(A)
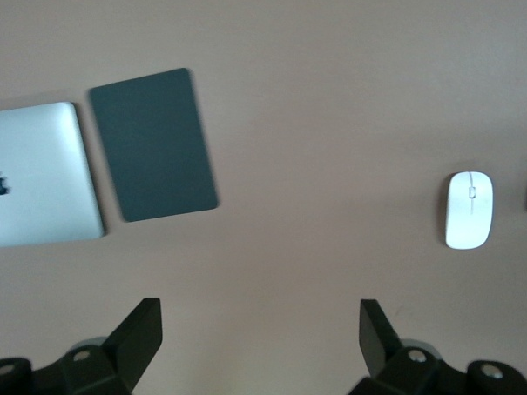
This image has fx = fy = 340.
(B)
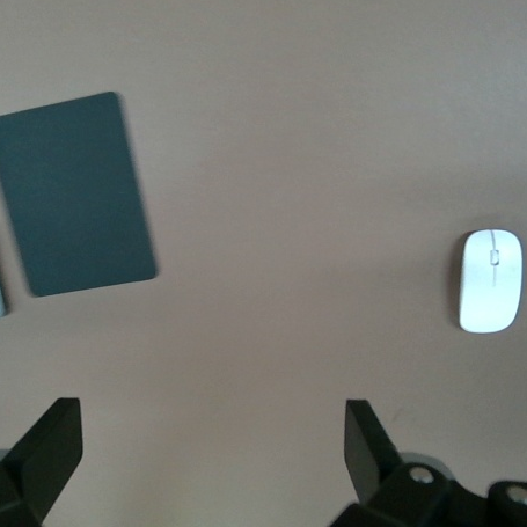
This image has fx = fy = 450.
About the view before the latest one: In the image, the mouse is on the right.
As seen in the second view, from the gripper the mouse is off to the right.
